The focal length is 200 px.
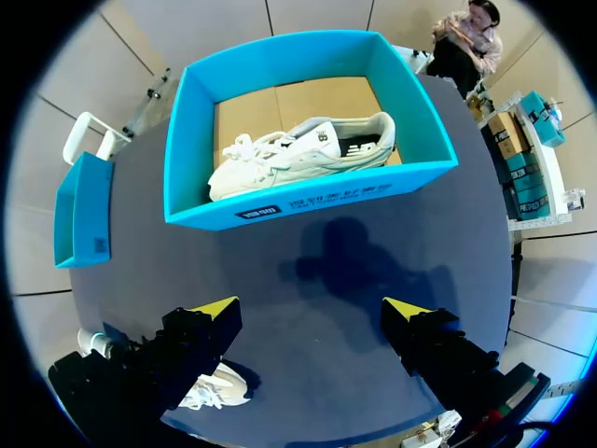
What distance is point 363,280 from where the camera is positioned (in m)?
0.317

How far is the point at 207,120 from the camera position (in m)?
0.311

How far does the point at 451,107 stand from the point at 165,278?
797mm

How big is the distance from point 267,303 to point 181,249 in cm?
20.2

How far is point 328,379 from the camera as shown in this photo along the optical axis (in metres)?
0.302

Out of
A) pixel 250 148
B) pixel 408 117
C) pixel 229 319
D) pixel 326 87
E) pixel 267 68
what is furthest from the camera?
pixel 326 87

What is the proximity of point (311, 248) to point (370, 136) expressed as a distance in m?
0.209

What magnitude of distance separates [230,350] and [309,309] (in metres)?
0.187

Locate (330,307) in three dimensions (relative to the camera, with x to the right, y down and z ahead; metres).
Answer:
(0.032, 0.132, 0.314)

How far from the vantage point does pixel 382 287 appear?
315 mm

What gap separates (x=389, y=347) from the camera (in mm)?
305

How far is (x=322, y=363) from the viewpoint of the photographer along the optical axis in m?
0.306

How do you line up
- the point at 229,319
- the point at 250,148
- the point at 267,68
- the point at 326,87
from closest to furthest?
the point at 229,319, the point at 250,148, the point at 267,68, the point at 326,87

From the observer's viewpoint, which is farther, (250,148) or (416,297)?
(416,297)

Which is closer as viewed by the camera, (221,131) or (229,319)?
(229,319)

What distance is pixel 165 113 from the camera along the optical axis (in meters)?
1.207

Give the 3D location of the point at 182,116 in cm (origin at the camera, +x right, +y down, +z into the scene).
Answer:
(-20.4, -17.8, 22.1)

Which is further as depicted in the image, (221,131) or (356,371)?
(221,131)

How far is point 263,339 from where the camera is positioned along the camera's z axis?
0.311 metres

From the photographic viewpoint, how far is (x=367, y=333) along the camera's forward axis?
30.9 cm

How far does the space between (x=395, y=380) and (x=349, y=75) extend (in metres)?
0.678

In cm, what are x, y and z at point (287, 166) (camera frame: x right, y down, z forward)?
(-2.9, -7.6, 22.8)

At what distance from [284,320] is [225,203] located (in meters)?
0.228
